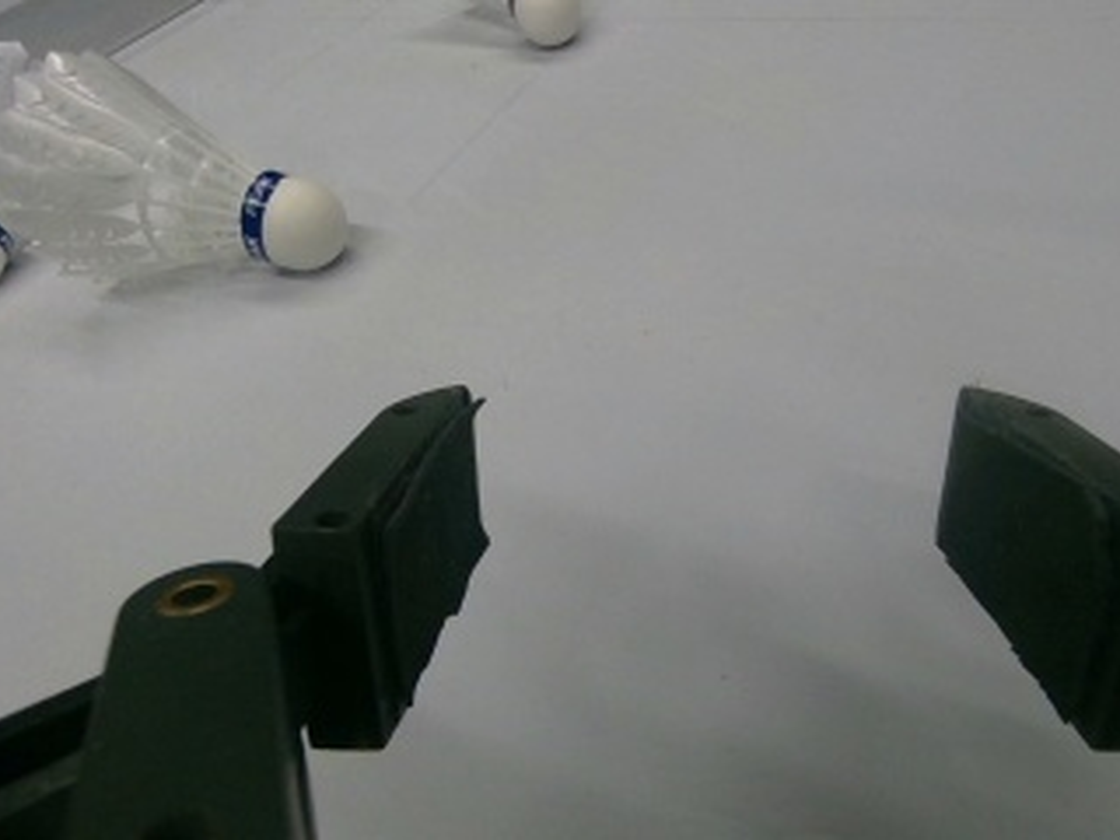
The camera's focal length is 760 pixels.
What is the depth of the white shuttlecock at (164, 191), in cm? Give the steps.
True size ≈ 5.0 cm
Edges: (114, 277), (202, 127)
Size in pixels = √((202 - 114)² + (277 - 127)²) = 174 px
Depth = focal length × true size / size in pixels = 760 × 5.0 / 174 = 21.8 cm
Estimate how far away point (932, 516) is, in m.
0.137
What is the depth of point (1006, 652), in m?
0.119
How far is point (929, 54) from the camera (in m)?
0.254
